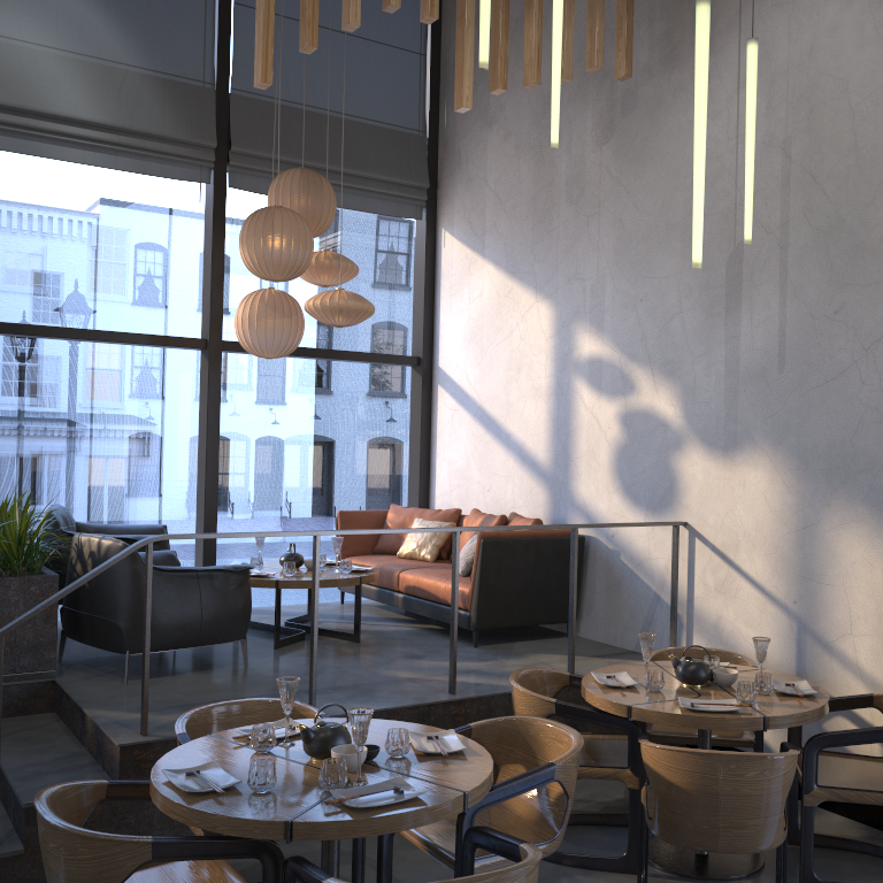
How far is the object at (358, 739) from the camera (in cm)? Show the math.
Edge pixels: (365, 708), (355, 777)
True span ~ 21.7 cm
Span in the image = sqrt((365 - 355)**2 + (777 - 708)**2) = 70 px
Focal length ~ 1020 px
Distance = focal length * true span / span in the image = 1020 * 21.7 / 70 = 316.2 cm
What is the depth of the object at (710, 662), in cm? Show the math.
Edge pixels: (673, 659), (736, 663)
True span ~ 30.9 cm
Span in the image = sqrt((736 - 673)**2 + (663 - 659)**2) = 63 px
Distance = focal length * true span / span in the image = 1020 * 30.9 / 63 = 500.3 cm
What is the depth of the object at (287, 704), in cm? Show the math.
Edge pixels: (287, 675), (287, 746)
True span ~ 24.3 cm
Span in the image = 746 - 675 = 71 px
Distance = focal length * true span / span in the image = 1020 * 24.3 / 71 = 349.1 cm
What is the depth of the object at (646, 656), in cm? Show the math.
Edge pixels: (652, 632), (645, 686)
True span ~ 24.2 cm
Span in the image = sqrt((652 - 645)**2 + (686 - 632)**2) = 54 px
Distance = focal length * true span / span in the image = 1020 * 24.2 / 54 = 457.1 cm
